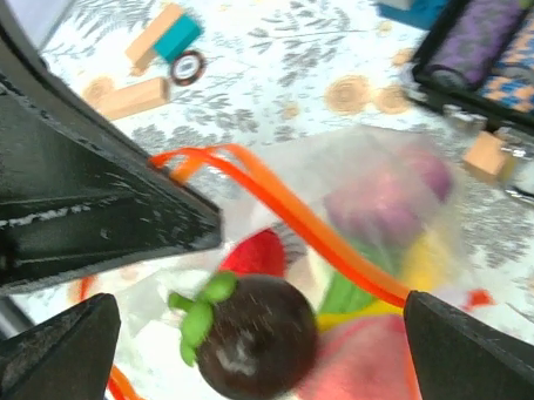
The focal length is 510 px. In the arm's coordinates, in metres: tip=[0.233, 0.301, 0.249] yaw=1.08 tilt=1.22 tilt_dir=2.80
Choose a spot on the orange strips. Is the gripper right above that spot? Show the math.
Orange strips: at (312, 231)
Spot straight below the gripper: (389, 365)
Gap right in the image: about 0.009 m (as if seen from straight overhead; perspective puts the point's pixel left of the landing spot)
Gap up in the image: about 0.031 m
Image right, in the arm's axes = (cos(yaw), sin(yaw)) = (cos(1.08), sin(1.08)) = (0.471, 0.882)
Image up, in the arm's axes = (-sin(yaw), cos(yaw)) = (-0.882, 0.471)
Move = gap right * image right + gap up * image up = 0.009 * (0.471, 0.882) + 0.031 * (-0.882, 0.471) = (-0.023, 0.023) m
New position = tip + move = (0.233, 0.301) + (-0.023, 0.023) = (0.210, 0.324) m
Distance to move = sqrt((-0.023)^2 + 0.023^2) = 0.033 m
Lined up (within 0.02 m)? 0.033 >= 0.02, so no
